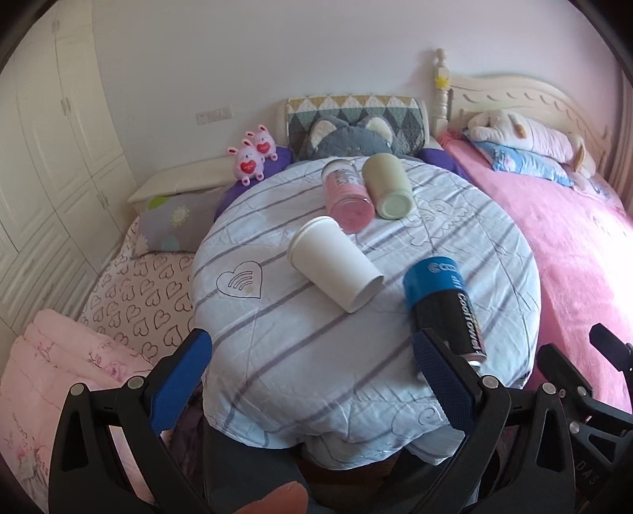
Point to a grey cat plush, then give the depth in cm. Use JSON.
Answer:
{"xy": [352, 138], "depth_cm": 93.2}

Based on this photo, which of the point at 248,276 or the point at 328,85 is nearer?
the point at 248,276

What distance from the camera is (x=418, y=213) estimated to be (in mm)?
376

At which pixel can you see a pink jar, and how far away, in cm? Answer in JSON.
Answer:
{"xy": [348, 198], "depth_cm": 31.9}

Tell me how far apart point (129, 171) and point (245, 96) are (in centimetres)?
123.5

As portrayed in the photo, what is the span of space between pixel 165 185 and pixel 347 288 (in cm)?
151.2

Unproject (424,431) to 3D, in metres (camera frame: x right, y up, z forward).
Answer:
(0.118, -0.178, 0.186)

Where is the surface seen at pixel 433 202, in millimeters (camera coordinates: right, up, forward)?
(222, 105, 393)

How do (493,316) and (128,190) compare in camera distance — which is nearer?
(493,316)

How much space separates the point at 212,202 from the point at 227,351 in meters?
0.947

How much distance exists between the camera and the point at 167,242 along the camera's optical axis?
105.7 centimetres

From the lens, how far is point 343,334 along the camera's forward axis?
0.788 feet

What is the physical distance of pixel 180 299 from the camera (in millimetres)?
870

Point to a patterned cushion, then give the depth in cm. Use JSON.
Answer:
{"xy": [356, 109], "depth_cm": 98.7}

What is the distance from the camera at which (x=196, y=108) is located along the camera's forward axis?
1.201 metres

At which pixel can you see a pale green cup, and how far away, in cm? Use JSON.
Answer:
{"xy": [390, 186], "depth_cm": 33.9}

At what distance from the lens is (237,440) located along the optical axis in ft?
0.955

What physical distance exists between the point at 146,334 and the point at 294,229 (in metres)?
0.795

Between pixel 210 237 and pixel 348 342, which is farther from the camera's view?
pixel 210 237

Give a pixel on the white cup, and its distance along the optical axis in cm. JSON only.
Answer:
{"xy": [336, 273], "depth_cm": 24.1}

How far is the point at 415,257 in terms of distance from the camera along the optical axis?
1.002 feet

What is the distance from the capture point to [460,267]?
0.916 ft
